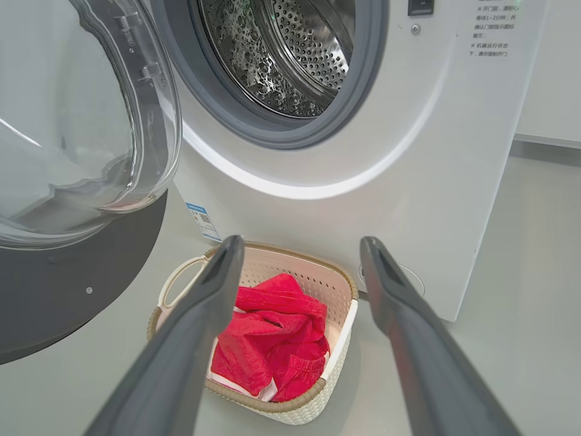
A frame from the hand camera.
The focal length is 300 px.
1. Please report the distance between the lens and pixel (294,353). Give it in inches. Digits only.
17.3
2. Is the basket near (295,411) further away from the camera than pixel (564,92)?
No.
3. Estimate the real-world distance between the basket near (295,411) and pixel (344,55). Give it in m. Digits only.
0.663
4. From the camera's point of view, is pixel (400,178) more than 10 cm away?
Yes.
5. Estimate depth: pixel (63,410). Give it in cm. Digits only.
49.7
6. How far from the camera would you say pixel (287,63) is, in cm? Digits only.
70.5
